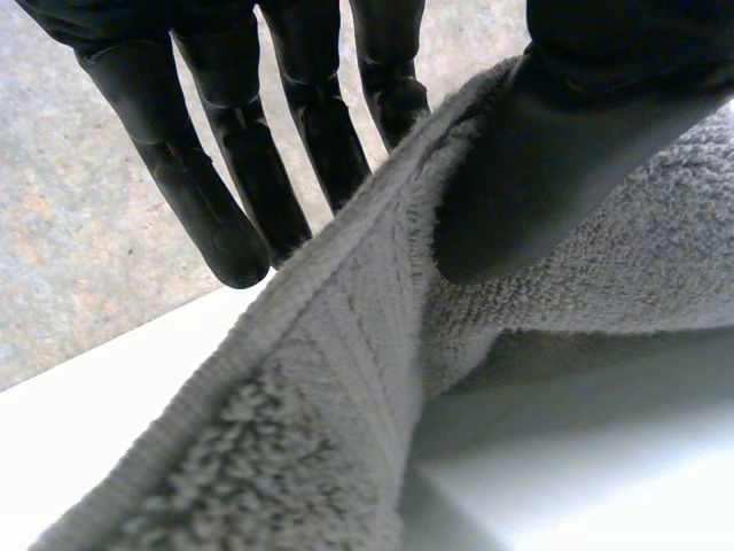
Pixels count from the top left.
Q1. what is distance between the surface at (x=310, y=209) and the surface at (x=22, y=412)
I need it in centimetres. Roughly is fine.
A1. About 45 centimetres.

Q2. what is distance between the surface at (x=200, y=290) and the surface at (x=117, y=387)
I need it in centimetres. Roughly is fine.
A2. About 23 centimetres.

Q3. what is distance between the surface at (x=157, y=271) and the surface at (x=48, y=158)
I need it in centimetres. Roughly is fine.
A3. About 19 centimetres.

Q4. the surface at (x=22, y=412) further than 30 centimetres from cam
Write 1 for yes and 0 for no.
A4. 1

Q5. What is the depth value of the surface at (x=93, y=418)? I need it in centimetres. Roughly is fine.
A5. That's 40 centimetres.

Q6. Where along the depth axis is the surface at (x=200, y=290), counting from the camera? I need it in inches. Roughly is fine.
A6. Maybe 26 inches.

